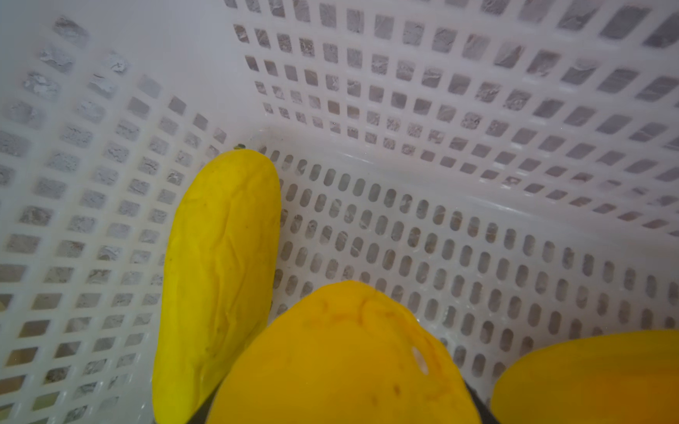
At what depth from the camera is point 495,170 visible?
0.13 meters

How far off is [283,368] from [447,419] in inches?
1.52

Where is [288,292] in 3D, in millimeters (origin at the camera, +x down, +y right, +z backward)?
(44, -30, -153)

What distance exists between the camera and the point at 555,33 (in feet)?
0.24

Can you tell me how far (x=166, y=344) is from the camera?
104mm

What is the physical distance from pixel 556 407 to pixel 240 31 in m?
0.19

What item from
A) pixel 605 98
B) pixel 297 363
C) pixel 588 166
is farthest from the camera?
pixel 588 166

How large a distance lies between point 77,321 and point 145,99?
97 millimetres

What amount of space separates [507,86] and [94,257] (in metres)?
0.18

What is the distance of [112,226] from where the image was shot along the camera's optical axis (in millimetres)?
118

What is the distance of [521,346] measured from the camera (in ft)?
0.45

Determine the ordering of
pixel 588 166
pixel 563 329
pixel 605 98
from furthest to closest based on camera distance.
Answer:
pixel 563 329
pixel 588 166
pixel 605 98

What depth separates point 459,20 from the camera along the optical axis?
0.263ft

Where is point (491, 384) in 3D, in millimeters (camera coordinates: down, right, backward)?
(83, 79, -135)

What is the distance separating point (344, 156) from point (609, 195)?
0.415 feet

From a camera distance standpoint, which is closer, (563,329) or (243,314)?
(243,314)

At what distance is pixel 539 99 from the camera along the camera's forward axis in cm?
9.1

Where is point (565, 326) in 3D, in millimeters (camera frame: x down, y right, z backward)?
(56, 117, -136)

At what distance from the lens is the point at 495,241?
14.6cm

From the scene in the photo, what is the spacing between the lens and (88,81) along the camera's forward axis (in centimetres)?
9.7

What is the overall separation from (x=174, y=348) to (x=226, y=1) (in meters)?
0.13

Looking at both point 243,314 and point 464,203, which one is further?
point 464,203

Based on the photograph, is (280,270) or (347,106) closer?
(347,106)
